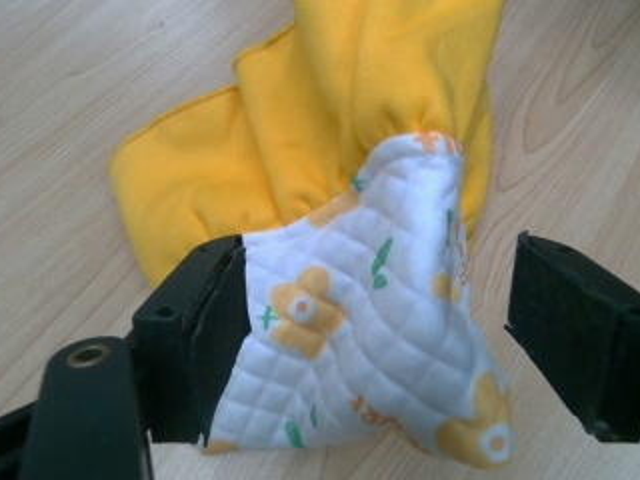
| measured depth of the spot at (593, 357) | 72 millimetres |
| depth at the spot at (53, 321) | 187 millimetres |
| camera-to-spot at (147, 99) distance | 233 millimetres |
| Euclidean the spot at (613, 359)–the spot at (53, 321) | 200 millimetres |
